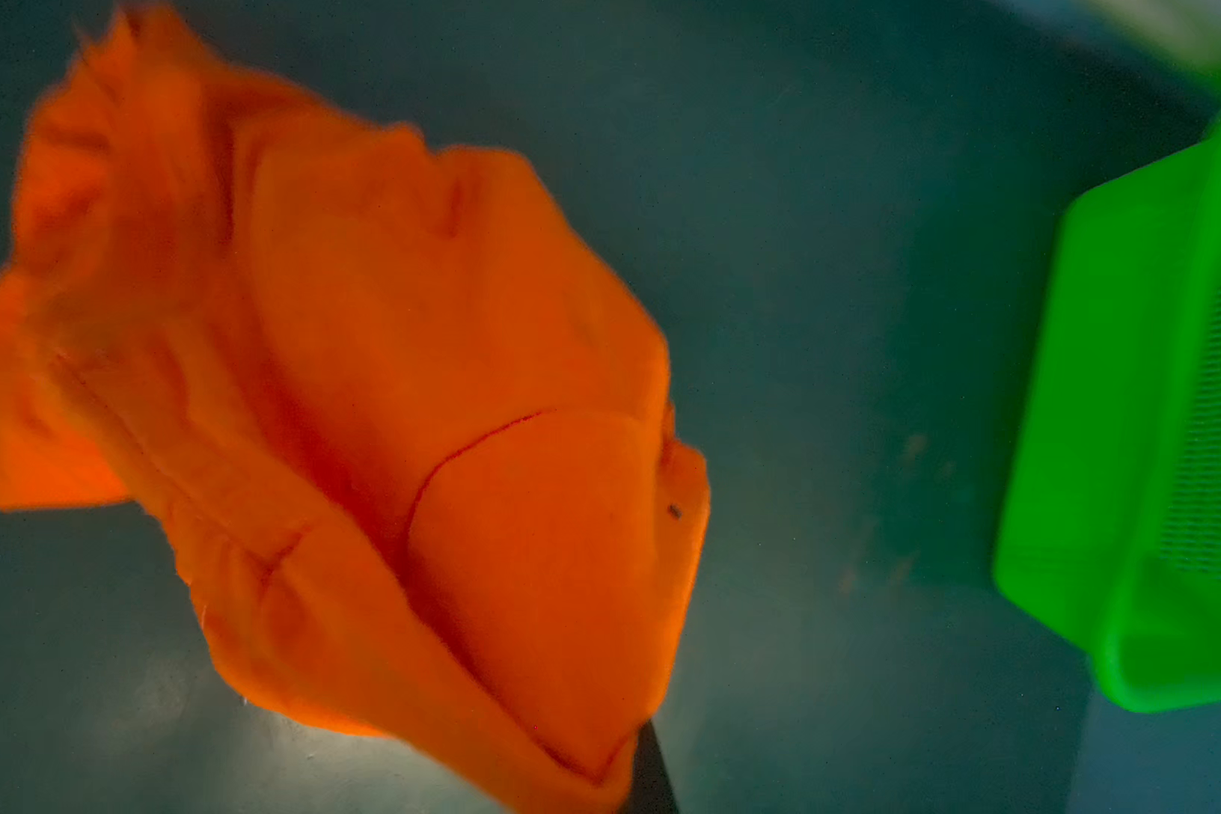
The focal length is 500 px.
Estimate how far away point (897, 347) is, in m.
0.343
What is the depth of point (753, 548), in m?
0.326
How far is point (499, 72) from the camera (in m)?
0.243
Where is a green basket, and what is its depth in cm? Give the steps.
Location: (1121, 509)
Edges: (1161, 161), (1161, 709)
Span in pixels = 709 − 161 = 548 px
Actual span ≈ 32.6 cm
Distance from the camera = focal length × actual span / span in pixels = 500 × 32.6 / 548 = 29.7 cm
